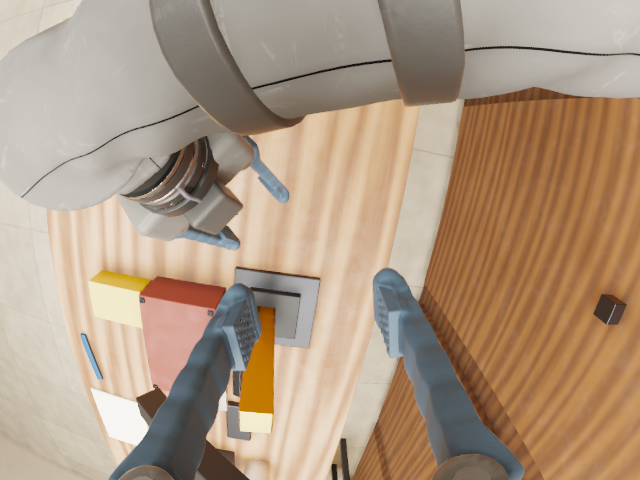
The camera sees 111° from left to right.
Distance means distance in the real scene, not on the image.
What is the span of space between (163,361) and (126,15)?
1.988 ft

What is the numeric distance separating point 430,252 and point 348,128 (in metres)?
1.04

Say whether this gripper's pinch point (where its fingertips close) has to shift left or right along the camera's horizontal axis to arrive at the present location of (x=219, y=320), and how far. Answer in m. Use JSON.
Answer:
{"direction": "left", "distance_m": 0.043}

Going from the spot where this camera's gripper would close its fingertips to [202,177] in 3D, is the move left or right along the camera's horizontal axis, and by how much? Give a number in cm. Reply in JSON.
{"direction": "left", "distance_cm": 7.2}

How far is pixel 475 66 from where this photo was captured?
0.06 metres

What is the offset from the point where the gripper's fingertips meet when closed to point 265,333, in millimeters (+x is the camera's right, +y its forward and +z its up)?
(-80, 307, -106)

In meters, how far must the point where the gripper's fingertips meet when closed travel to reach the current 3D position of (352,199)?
0.38

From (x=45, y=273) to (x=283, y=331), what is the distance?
170.2 centimetres

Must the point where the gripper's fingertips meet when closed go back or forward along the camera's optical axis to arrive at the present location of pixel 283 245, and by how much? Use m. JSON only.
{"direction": "forward", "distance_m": 0.380}

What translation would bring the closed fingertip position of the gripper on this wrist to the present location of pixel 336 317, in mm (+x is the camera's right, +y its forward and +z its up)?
(33, 427, -109)

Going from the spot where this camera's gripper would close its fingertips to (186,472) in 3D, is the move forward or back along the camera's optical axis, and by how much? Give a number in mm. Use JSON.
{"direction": "back", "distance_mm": 96}

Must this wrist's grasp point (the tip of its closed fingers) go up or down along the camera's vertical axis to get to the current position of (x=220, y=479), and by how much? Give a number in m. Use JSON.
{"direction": "down", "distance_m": 0.188}

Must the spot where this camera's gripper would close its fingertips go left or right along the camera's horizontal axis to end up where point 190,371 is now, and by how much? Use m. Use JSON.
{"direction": "left", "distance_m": 0.045}

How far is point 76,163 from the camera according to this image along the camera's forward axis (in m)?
0.10

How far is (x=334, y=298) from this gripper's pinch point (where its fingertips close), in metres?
0.42

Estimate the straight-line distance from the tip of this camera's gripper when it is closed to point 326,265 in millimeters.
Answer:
393

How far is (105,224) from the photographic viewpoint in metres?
0.53

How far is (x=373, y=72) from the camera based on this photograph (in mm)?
65

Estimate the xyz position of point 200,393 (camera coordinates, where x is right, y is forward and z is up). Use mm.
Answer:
(-42, 101, -53)

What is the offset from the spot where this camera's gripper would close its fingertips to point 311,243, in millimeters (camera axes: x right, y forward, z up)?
(-12, 379, 29)
